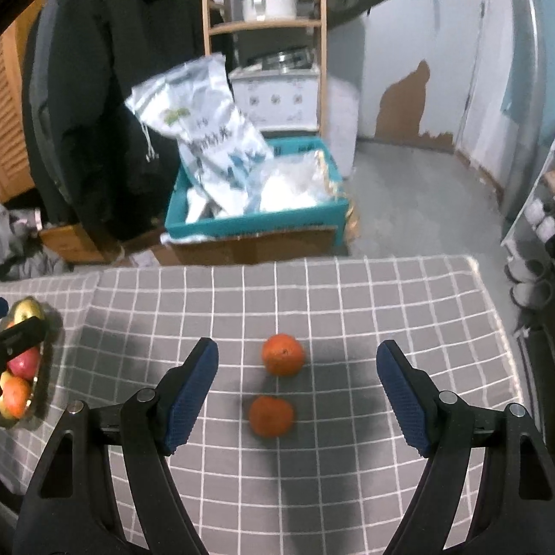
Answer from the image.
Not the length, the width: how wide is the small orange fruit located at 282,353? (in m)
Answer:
Something like 0.044 m.
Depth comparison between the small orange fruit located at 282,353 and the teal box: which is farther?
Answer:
The teal box is deeper.
